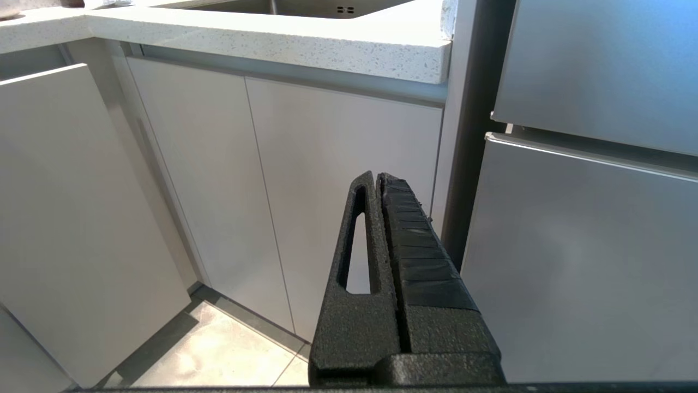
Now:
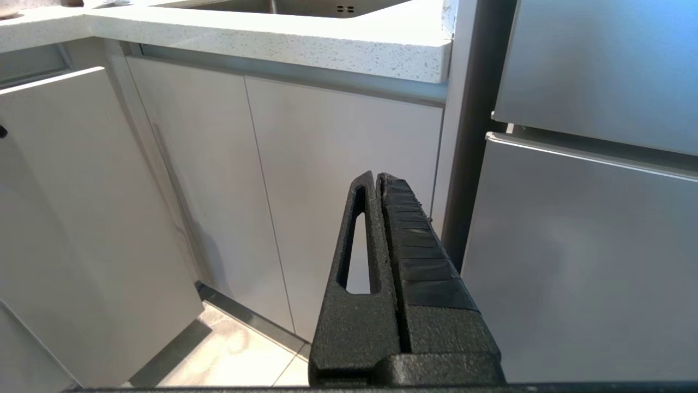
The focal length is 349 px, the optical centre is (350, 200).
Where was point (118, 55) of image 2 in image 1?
[118, 56]
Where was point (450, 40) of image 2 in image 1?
[450, 41]
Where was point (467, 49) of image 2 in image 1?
[467, 50]
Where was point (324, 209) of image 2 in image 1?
[324, 210]
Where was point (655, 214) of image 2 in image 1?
[654, 214]
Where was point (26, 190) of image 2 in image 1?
[27, 190]
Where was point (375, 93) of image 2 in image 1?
[375, 94]
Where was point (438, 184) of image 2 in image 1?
[438, 184]
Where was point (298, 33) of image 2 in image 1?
[298, 33]
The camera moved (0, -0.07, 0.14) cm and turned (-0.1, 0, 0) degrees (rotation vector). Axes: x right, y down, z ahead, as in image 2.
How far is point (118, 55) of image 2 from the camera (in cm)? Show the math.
In image 1: (118, 56)
Lens distortion: small
With the camera's turn undone = (118, 56) rotated by (0.1, 0, 0) degrees = (118, 55)
Shift in x = 118 − 118 = 0 px, too small to triangulate
Estimated depth ≈ 65.9 cm
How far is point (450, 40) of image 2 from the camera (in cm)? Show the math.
In image 1: (450, 41)
Lens distortion: small
With the camera's turn undone = (450, 41) rotated by (0.1, 0, 0) degrees = (450, 40)
Shift in x = 450 − 450 = 0 px, too small to triangulate
Estimated depth ≈ 36.9 cm
